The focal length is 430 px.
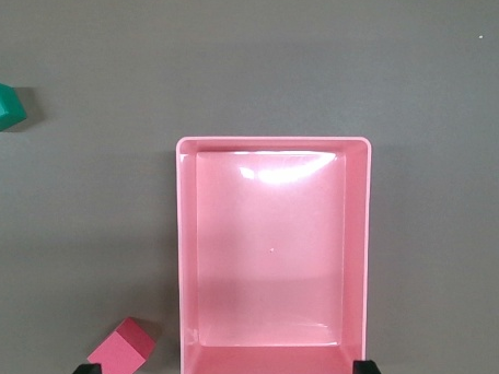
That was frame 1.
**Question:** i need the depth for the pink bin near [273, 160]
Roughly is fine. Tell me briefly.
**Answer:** Roughly 62 centimetres from the viewpoint.

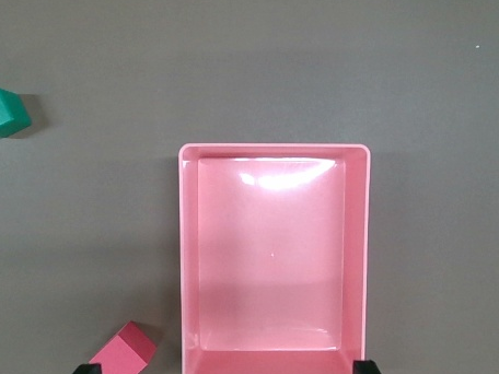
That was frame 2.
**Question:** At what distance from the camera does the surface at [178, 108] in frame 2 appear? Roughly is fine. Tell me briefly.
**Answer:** Around 63 centimetres.

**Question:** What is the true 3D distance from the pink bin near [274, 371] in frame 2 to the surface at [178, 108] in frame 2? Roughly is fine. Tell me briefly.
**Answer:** Best guess: 40 centimetres.

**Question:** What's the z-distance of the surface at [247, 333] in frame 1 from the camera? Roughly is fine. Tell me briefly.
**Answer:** Approximately 63 centimetres.

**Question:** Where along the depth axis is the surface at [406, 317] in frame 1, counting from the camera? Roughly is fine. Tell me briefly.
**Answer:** Close to 62 centimetres.

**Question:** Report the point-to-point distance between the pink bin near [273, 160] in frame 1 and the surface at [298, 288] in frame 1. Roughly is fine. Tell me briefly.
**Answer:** The distance is about 19 centimetres.

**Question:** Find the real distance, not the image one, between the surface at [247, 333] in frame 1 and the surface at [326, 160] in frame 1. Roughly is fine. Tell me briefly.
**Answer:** Somewhere around 28 centimetres.

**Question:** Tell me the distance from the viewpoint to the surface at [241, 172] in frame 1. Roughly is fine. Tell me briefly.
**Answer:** I'd estimate 62 centimetres.

